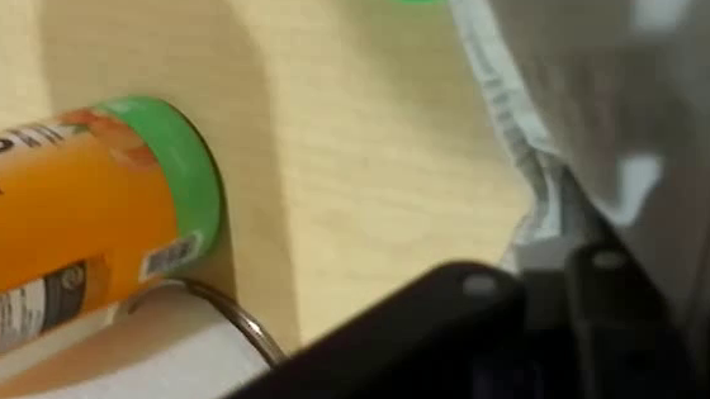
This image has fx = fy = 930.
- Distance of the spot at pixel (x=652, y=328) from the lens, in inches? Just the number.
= 4.1
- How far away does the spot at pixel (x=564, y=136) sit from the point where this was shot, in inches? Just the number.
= 4.9
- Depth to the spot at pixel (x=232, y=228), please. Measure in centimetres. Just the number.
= 46.2
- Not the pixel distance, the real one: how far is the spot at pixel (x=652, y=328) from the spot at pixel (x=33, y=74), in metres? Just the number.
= 0.483
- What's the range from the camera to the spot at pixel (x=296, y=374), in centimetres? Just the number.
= 10.7
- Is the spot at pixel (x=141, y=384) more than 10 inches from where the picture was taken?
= yes
